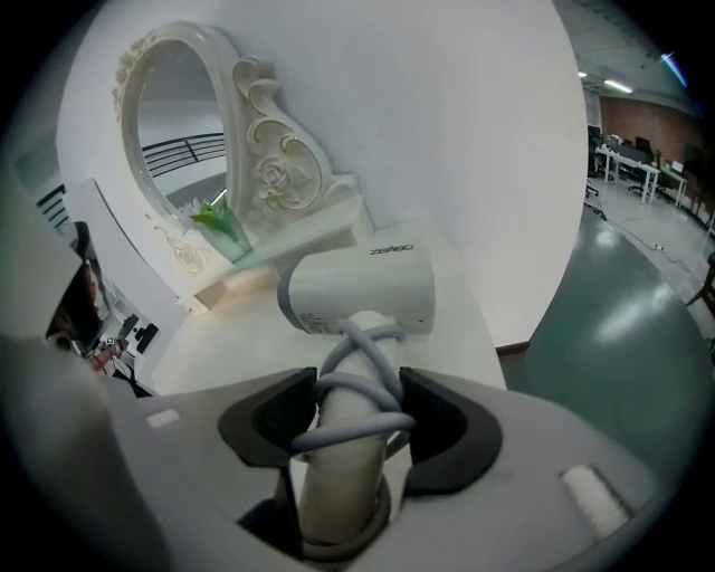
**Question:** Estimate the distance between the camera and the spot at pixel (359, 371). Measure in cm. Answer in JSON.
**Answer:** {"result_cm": 9.0}

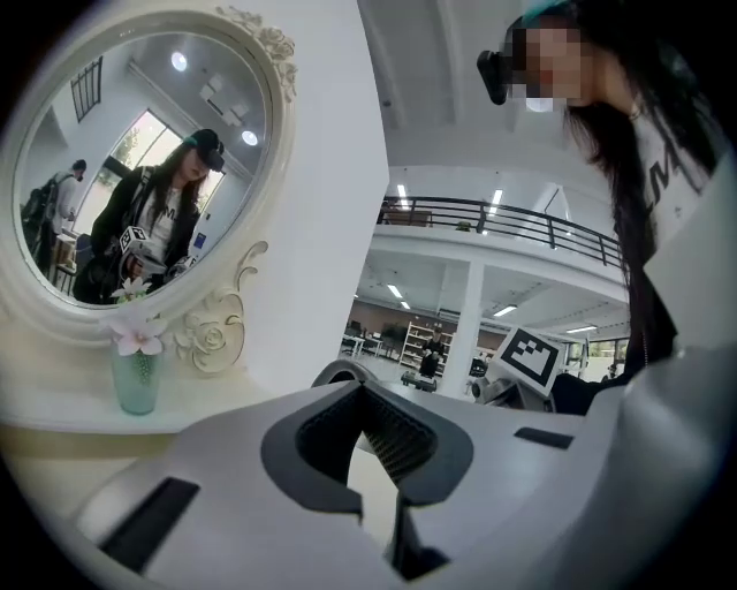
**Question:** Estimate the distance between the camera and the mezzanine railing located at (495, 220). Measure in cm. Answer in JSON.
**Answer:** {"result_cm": 263.4}

